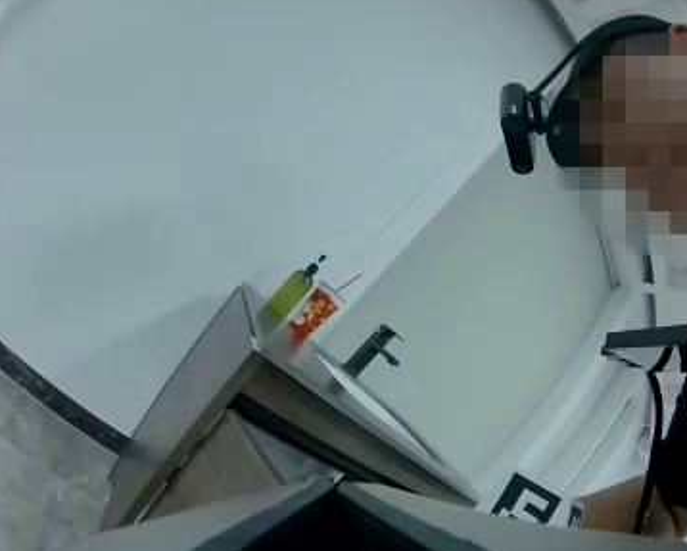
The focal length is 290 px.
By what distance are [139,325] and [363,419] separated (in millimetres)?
720

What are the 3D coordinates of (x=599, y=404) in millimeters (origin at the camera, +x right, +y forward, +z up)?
(2459, 2055, -1074)

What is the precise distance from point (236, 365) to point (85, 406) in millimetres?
830

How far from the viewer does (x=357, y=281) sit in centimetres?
92.9

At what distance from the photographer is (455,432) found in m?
1.395

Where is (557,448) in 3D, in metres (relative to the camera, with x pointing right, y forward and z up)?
(1.910, 1.908, -1.400)

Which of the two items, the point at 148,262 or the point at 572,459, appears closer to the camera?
the point at 148,262

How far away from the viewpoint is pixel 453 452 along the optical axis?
1.415 m

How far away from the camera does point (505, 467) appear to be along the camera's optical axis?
1.456 m

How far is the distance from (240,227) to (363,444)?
661 millimetres

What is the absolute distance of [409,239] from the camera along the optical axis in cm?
98.0

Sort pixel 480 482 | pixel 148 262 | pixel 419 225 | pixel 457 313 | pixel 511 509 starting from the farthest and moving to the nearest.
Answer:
pixel 480 482 → pixel 457 313 → pixel 419 225 → pixel 148 262 → pixel 511 509

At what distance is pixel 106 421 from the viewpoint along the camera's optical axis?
681 millimetres

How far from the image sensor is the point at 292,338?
0.541 metres

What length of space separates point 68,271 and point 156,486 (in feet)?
2.352

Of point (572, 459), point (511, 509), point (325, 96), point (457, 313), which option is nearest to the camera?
point (511, 509)

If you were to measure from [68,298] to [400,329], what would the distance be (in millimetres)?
1181

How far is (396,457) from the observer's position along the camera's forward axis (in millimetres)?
400

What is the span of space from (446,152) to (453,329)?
75.4 cm

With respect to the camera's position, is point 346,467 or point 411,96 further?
point 411,96

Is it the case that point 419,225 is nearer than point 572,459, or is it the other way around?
point 419,225

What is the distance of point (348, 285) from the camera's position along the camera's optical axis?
3.008 ft

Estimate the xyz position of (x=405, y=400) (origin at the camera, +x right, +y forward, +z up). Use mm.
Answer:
(298, 1247, -572)
